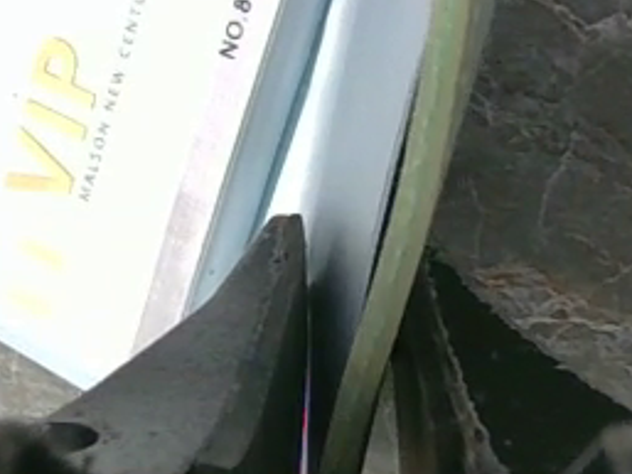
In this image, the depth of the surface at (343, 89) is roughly 14 centimeters.
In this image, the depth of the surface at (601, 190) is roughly 15 centimeters.
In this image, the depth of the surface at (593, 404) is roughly 8 centimeters.
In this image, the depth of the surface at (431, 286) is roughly 11 centimeters.
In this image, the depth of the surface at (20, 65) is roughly 17 centimeters.
